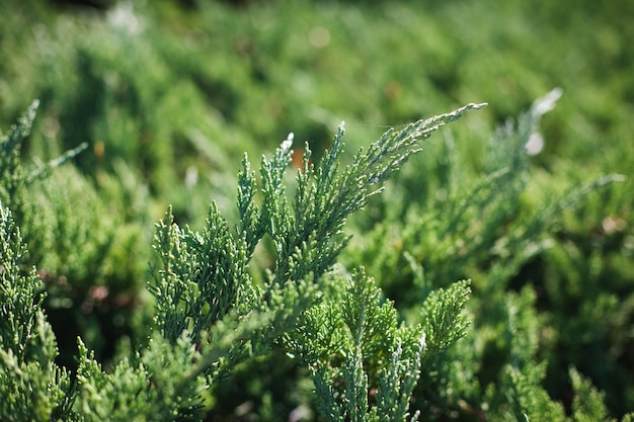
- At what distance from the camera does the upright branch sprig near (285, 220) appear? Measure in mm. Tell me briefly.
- The distance from the camera to the upright branch sprig near (285, 220) is 368 millimeters.
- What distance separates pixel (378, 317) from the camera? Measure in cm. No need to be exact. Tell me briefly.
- The camera is separated from pixel (378, 317) by 37 centimeters.
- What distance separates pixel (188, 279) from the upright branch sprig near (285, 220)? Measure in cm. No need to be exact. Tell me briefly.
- Going straight from pixel (188, 279) to the upright branch sprig near (285, 220) covers 6 centimeters.
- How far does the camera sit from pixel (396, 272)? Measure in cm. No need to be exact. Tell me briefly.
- Pixel (396, 272) is at a depth of 47 centimeters.
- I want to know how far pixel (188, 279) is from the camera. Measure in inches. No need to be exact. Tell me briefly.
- Looking through the camera, pixel (188, 279) is about 14 inches away.
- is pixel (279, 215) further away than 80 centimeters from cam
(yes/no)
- no
